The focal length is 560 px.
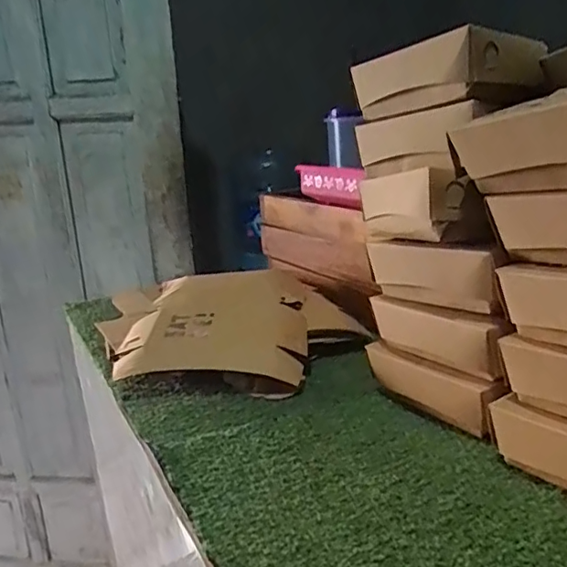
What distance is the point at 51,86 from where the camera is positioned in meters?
1.342

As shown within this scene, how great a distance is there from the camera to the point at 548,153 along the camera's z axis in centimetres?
34.5

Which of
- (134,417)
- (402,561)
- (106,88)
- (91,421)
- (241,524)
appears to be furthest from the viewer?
(91,421)

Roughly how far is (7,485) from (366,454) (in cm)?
155.6

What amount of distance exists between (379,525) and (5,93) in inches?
53.36

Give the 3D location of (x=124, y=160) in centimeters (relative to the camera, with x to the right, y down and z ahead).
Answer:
(-39.2, -30.4, 137.8)

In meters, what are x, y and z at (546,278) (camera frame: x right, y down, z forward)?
(0.169, -0.003, 0.358)

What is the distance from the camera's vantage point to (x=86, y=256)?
55.28 inches

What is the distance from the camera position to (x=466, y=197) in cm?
42.0

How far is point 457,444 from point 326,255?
418mm

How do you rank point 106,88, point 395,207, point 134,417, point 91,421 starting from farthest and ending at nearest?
point 91,421, point 106,88, point 134,417, point 395,207

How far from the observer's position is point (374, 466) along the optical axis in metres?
0.434

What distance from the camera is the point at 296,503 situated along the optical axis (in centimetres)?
39.0

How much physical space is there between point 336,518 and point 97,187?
3.985 feet

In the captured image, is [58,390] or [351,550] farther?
[58,390]

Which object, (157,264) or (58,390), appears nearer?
(157,264)

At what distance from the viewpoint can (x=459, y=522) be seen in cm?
36.2

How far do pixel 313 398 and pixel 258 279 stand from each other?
22.9cm

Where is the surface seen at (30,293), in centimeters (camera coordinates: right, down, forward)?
(-68.9, 2.6, 151.9)

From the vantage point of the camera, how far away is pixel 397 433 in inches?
19.13

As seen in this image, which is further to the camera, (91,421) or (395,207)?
(91,421)

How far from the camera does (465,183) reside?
420 mm

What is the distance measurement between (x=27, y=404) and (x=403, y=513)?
58.34 inches
